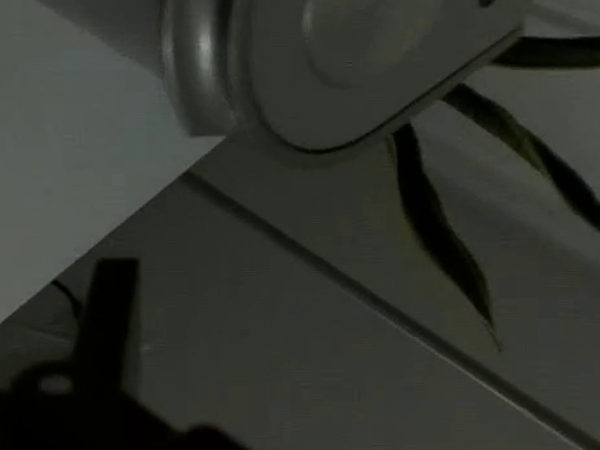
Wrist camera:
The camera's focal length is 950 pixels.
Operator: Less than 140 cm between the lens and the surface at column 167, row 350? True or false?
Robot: True
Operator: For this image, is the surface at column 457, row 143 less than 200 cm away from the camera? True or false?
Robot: True
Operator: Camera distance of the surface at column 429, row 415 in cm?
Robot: ~106.8 cm
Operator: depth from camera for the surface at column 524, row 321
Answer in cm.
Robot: ~107.8 cm
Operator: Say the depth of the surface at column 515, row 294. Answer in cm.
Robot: ~109.5 cm
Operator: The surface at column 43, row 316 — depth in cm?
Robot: ~113.0 cm
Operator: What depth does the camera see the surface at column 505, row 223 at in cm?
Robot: ~113.0 cm
